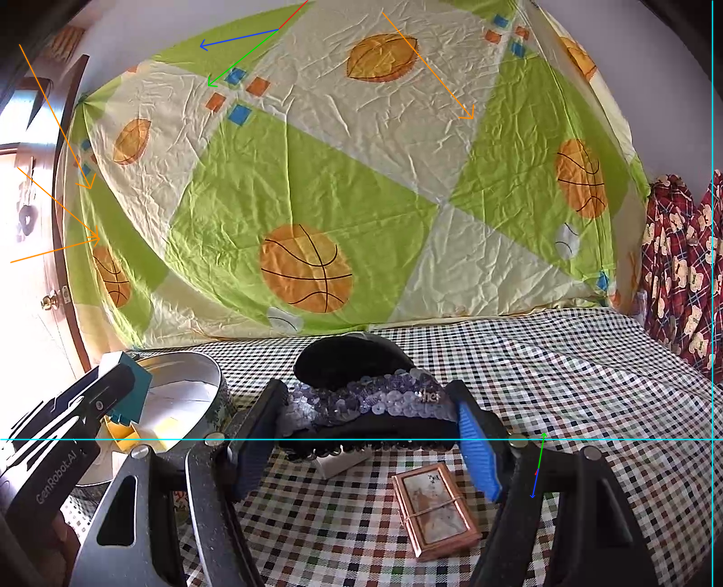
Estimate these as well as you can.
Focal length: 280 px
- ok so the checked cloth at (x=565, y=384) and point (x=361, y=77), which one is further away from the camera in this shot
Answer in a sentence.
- Out of the checked cloth at (x=565, y=384) and point (x=361, y=77), the one further from the camera is point (x=361, y=77).
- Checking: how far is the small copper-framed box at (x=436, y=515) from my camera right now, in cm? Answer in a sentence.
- The camera is separated from the small copper-framed box at (x=436, y=515) by 13.7 centimetres.
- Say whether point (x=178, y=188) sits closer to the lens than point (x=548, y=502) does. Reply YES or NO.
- NO
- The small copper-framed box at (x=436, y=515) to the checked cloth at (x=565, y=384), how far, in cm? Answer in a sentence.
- The direct distance between the small copper-framed box at (x=436, y=515) and the checked cloth at (x=565, y=384) works out to 22.8 centimetres.
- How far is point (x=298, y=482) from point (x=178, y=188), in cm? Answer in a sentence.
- The 3D distance between point (x=298, y=482) and point (x=178, y=188) comes to 52.9 centimetres.
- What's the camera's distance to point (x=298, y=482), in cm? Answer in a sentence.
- The range from the camera to point (x=298, y=482) is 19.6 centimetres.
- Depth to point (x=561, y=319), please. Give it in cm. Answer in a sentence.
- The distance from the camera to point (x=561, y=319) is 38.6 centimetres.
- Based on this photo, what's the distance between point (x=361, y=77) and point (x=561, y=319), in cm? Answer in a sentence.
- Measured point to point, point (x=361, y=77) and point (x=561, y=319) are 53.5 centimetres apart.
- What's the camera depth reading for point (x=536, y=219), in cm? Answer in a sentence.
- Seen from the camera, point (x=536, y=219) lies at a depth of 40.6 centimetres.
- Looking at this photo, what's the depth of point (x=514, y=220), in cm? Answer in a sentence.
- From where the picture was taken, point (x=514, y=220) is about 41.1 centimetres away.
